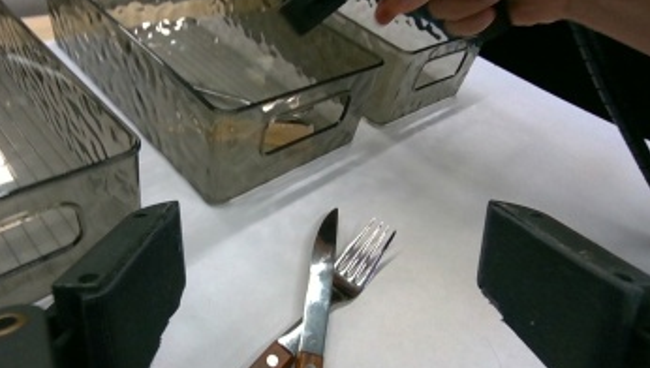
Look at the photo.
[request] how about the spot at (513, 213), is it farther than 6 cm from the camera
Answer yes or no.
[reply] Yes
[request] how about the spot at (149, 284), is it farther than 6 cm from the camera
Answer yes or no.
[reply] Yes
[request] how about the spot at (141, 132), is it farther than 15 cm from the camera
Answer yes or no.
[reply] Yes
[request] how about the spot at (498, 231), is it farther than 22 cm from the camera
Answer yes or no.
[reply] No
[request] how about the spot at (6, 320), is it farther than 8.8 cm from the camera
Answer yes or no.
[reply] No
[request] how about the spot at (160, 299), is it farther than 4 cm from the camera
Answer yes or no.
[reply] Yes
